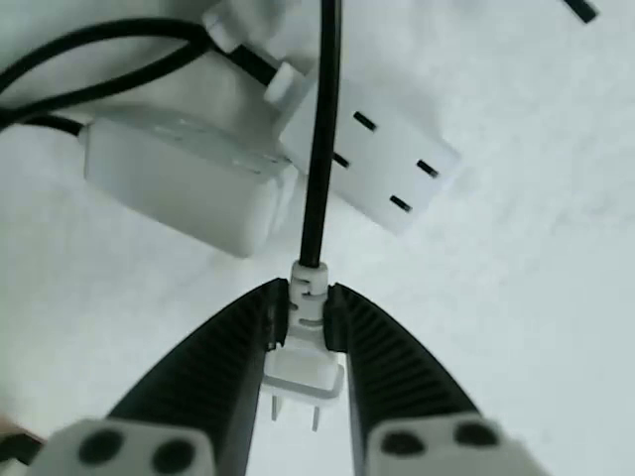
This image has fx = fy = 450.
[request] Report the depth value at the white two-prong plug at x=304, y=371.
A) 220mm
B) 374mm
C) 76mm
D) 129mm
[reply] D
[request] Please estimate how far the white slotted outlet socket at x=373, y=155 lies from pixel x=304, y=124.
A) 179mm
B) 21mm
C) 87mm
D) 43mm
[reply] B
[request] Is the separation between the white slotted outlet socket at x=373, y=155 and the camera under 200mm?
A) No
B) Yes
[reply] B
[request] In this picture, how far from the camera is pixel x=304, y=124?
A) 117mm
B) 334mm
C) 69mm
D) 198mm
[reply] A
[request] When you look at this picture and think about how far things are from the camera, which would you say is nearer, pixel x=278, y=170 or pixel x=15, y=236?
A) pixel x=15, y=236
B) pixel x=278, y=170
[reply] B
